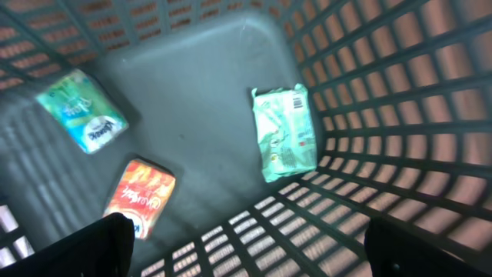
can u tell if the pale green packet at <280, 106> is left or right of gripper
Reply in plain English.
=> To reach the pale green packet at <280, 106>, the hand has to go right.
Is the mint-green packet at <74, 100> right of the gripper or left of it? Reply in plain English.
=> In the photo, the mint-green packet at <74, 100> is found to the left of the gripper.
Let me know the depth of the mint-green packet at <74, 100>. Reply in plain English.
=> The distance from the camera to the mint-green packet at <74, 100> comes out to 24.8 cm.
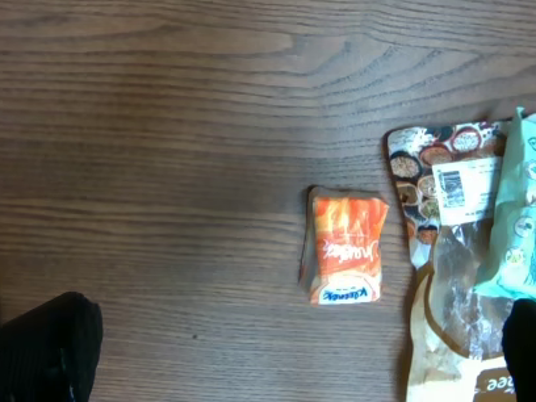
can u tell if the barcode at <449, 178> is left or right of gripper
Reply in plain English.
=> To reach the barcode at <449, 178>, the hand has to go right.
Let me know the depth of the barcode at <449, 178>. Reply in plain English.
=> The distance from the camera to the barcode at <449, 178> comes out to 27.6 cm.
